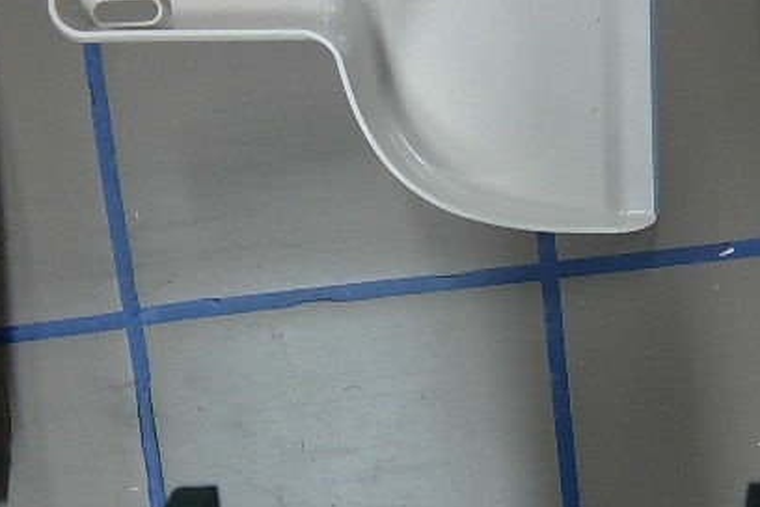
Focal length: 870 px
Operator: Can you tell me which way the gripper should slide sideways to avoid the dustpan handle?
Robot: Right
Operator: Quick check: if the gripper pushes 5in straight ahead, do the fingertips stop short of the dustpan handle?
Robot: Yes
